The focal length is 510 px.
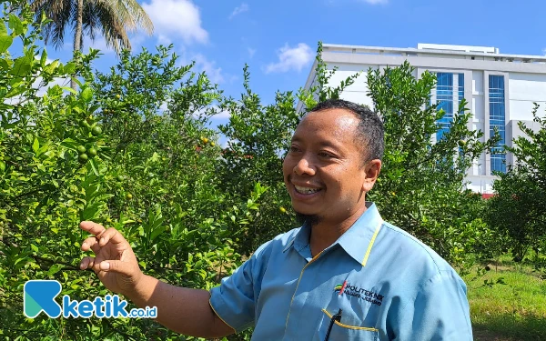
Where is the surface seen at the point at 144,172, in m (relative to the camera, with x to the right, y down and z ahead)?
(-1.03, 0.01, 4.11)

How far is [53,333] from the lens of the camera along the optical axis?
7.39 ft

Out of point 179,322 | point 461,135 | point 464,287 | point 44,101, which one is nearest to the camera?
point 464,287

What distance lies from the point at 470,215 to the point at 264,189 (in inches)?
143

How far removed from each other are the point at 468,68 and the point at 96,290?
51.0 m

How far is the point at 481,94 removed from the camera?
49.2 m

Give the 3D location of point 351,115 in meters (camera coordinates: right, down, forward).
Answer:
(0.22, -0.16, 1.45)

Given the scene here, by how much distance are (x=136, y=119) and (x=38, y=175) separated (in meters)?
3.54

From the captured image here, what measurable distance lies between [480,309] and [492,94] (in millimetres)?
46535

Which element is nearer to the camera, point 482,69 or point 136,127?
point 136,127

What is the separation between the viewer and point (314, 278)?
1.38 m

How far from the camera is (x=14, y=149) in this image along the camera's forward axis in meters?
2.41

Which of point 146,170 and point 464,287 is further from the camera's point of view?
point 146,170

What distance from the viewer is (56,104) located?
294 centimetres

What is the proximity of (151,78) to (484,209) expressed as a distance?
5279 millimetres

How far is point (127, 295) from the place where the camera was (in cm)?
167

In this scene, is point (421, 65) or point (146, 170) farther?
point (421, 65)

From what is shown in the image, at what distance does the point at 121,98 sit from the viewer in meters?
5.42

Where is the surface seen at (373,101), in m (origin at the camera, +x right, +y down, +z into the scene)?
(1.00, -0.69, 5.07)

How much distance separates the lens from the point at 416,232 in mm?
4395

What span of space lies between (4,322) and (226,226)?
1163 millimetres

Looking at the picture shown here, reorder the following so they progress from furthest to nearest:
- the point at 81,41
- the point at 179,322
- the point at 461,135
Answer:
the point at 81,41 → the point at 461,135 → the point at 179,322

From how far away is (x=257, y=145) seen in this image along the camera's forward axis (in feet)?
15.5
